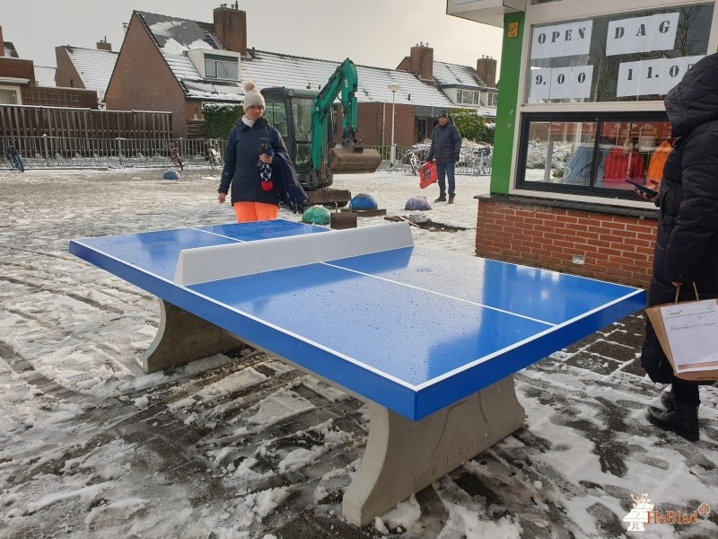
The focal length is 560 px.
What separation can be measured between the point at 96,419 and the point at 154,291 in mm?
891

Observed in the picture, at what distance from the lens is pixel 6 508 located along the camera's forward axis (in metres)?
2.43

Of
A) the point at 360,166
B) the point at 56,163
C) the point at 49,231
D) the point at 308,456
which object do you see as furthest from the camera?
the point at 56,163

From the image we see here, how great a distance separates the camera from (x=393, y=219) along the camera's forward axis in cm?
1016

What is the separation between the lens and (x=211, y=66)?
2981cm

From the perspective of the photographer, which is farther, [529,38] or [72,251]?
[529,38]

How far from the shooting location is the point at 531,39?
6312mm

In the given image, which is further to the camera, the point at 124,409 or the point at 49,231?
the point at 49,231

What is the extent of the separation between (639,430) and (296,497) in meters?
1.97

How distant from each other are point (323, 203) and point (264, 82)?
823 inches

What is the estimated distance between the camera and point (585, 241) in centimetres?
603

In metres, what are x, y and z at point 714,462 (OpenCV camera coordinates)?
(1.82, 0.99, 2.85)

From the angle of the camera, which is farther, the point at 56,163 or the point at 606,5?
the point at 56,163

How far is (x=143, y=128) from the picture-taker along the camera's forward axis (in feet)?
89.8

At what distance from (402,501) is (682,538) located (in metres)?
1.17

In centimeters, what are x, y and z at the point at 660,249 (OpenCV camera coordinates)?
(166, -11, 306)

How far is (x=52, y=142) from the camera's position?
24328 mm

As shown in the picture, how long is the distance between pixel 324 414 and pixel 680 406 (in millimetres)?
2012

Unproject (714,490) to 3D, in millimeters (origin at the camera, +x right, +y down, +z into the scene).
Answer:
(1674, 1041, 2619)

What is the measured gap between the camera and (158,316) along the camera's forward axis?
16.2 feet

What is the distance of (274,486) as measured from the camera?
2.62 metres

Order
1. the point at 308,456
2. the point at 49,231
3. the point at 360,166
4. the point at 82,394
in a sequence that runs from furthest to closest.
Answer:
1. the point at 360,166
2. the point at 49,231
3. the point at 82,394
4. the point at 308,456

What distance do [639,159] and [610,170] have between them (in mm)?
297
